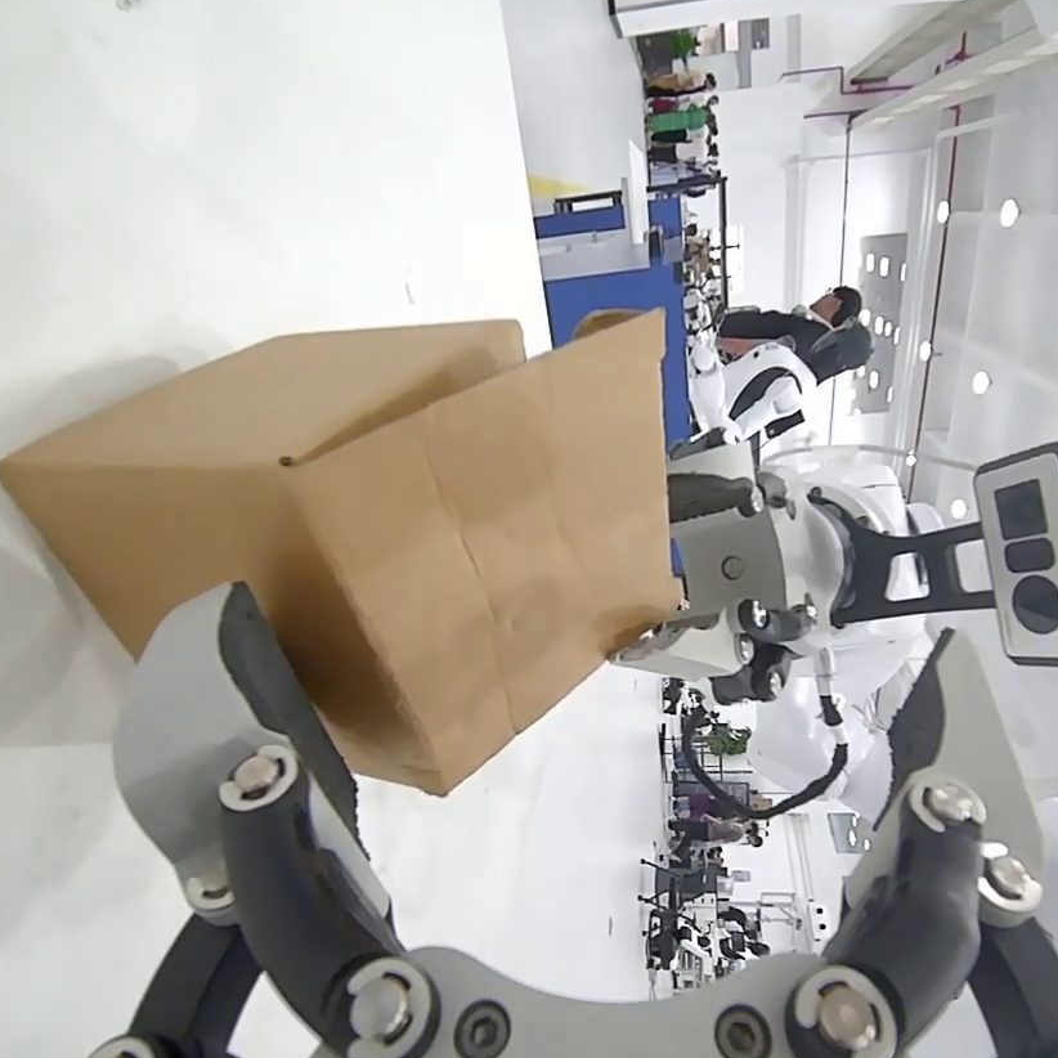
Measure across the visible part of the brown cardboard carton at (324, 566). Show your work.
Physical size ~ 13.5 cm
Edges: (77, 582), (668, 545)
Size in the image = sqrt((668 - 77)**2 + (582 - 545)**2) = 592 px
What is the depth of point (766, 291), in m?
7.042
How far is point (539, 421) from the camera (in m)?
0.123
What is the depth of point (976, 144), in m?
6.127
